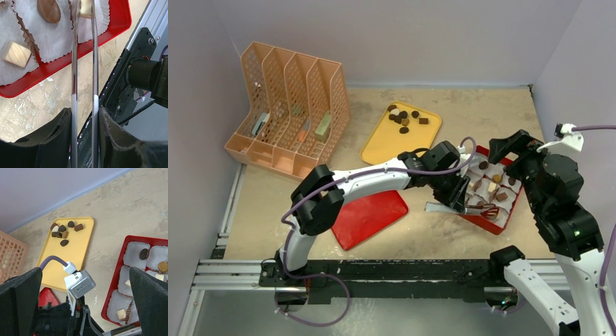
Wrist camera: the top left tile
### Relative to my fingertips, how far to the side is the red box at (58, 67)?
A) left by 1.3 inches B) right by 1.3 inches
A

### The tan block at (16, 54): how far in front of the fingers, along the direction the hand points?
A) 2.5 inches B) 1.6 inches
A

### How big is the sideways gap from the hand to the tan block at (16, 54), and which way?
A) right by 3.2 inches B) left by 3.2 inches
B

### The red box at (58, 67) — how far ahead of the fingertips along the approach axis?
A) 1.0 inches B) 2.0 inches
B

